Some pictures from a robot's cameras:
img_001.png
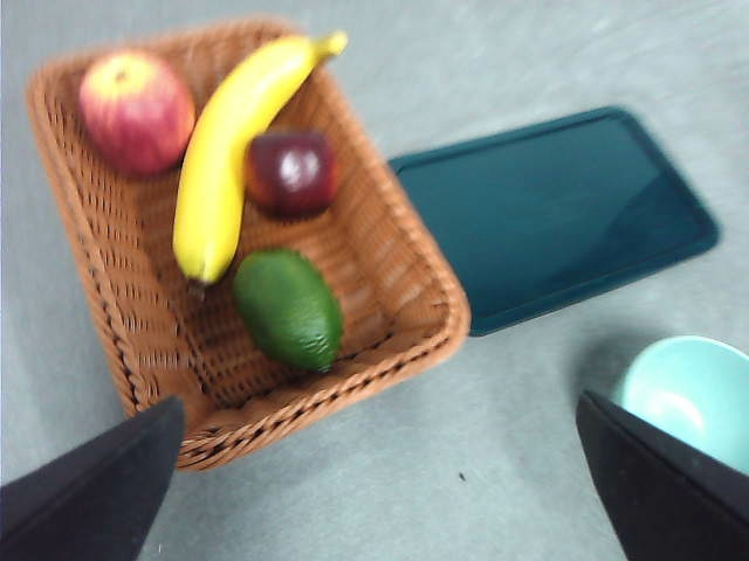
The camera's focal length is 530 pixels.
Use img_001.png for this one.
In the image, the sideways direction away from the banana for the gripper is right.
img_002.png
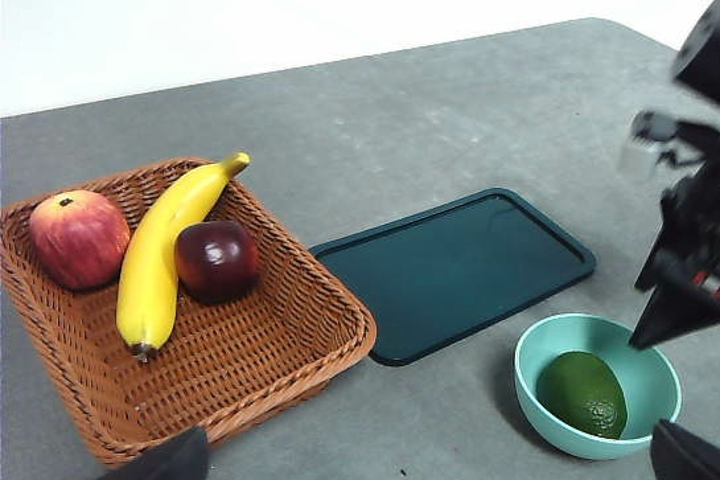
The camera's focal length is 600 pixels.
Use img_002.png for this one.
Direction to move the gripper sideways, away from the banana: right.
